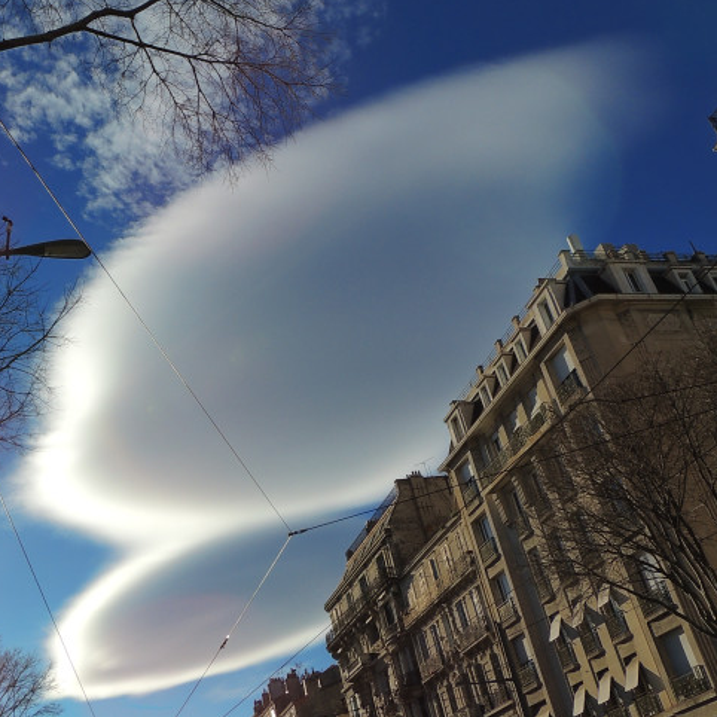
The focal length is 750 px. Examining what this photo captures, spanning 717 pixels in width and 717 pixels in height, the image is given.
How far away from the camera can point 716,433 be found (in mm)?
16842

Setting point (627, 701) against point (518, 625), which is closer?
point (627, 701)

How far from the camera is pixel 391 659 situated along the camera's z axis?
4361 centimetres

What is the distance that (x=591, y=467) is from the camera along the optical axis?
17608 mm

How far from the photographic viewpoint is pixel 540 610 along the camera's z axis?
102ft

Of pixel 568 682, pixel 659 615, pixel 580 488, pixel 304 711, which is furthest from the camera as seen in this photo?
pixel 304 711

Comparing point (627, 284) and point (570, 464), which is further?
point (627, 284)

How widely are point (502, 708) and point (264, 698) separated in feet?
155

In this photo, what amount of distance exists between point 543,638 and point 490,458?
308 inches

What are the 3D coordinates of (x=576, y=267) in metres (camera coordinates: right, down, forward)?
(8.55, -3.63, 30.19)

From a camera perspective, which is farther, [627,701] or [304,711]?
[304,711]

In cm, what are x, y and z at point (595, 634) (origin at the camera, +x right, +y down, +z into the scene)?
(823, 959, 2733)

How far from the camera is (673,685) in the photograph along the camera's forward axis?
23715 millimetres

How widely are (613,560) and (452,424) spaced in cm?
2044

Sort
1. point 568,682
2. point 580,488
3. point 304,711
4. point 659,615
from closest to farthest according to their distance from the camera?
point 580,488 → point 659,615 → point 568,682 → point 304,711

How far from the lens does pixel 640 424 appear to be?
1752 centimetres

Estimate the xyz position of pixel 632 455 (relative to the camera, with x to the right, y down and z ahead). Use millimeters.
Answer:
(5923, 2093, 16865)

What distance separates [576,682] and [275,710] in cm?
4500

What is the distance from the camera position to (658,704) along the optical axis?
24433 mm

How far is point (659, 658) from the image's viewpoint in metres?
24.2

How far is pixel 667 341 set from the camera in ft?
92.4

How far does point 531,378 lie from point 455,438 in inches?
286

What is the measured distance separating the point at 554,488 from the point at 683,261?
17.1 metres
